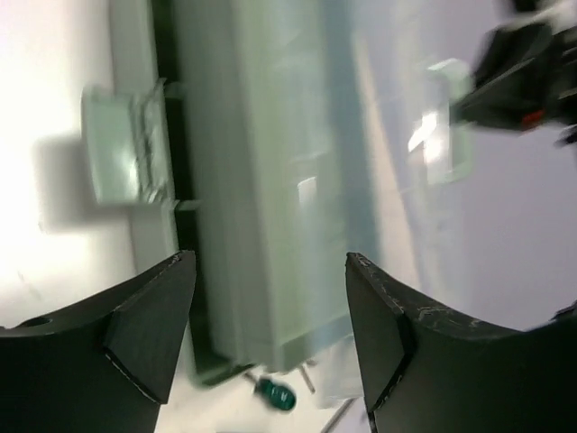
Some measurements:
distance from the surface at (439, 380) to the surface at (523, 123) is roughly 377 mm
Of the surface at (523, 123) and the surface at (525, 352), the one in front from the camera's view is the surface at (525, 352).
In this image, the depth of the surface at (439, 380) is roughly 61 mm.
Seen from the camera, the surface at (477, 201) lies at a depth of 785 mm.
